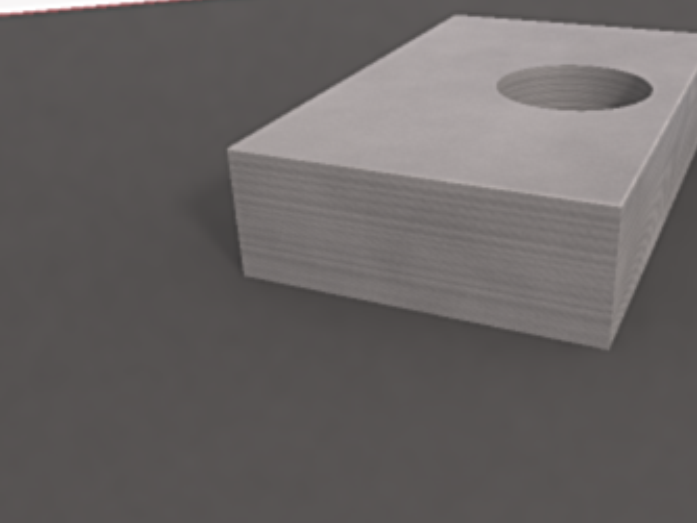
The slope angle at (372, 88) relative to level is 0 degrees.
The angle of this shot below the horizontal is 28 degrees.
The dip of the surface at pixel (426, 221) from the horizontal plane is 90 degrees.
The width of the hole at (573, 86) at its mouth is 4.6 cm.
